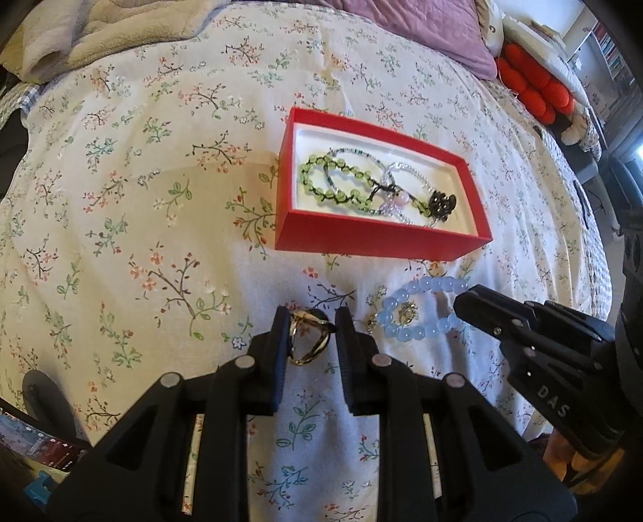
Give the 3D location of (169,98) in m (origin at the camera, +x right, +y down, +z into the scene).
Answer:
(-0.162, -0.176, 0.208)

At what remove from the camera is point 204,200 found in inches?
6.91

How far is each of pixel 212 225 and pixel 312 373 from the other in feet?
0.42

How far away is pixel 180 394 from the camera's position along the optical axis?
0.06 meters

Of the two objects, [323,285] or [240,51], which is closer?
[323,285]

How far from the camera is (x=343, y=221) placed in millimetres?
142

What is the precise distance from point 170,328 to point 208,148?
15.1cm

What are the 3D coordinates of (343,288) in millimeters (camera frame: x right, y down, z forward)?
(24, 26, 184)

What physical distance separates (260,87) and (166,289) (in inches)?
9.02

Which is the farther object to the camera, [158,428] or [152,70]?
[152,70]

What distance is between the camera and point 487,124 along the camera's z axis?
1.175ft

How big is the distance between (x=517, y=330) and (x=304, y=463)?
0.16 m

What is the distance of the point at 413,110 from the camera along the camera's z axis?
0.971ft

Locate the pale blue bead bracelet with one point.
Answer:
(422, 309)

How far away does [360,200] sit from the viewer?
0.526ft

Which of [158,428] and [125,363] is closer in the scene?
[158,428]

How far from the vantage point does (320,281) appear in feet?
0.59

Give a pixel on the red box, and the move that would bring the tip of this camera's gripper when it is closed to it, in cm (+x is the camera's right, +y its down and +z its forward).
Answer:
[382,241], offset (5.1, -4.3, 4.1)

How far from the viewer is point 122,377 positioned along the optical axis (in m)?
0.12

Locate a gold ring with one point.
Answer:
(308, 339)
